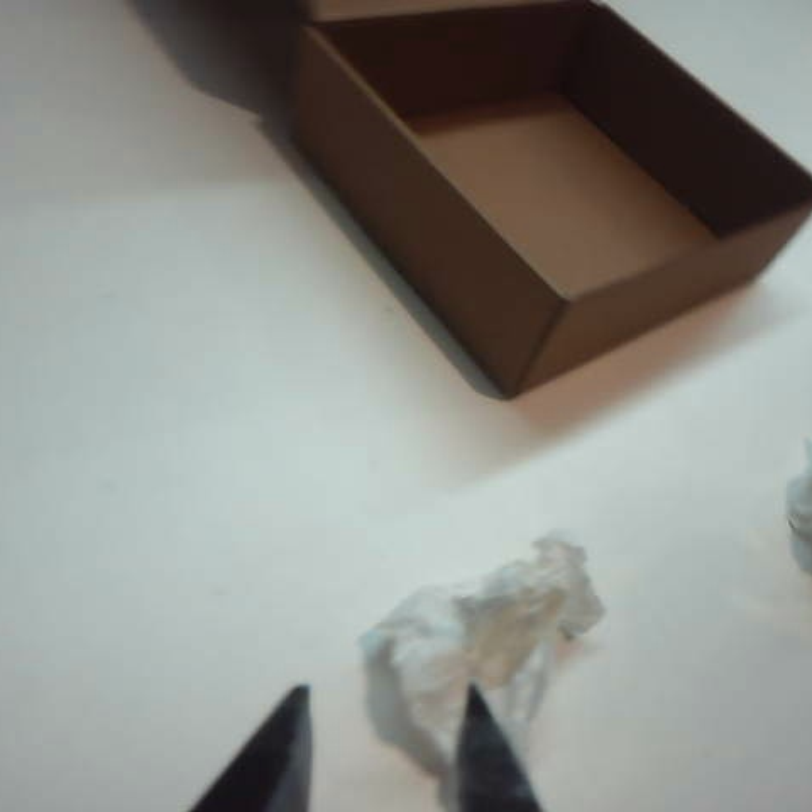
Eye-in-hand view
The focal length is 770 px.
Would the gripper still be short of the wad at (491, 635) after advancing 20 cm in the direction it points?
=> nope
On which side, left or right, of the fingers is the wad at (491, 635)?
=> Looks like right.
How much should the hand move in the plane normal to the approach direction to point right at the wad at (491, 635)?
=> Move the gripper 1.7 cm right and 9.7 cm down.
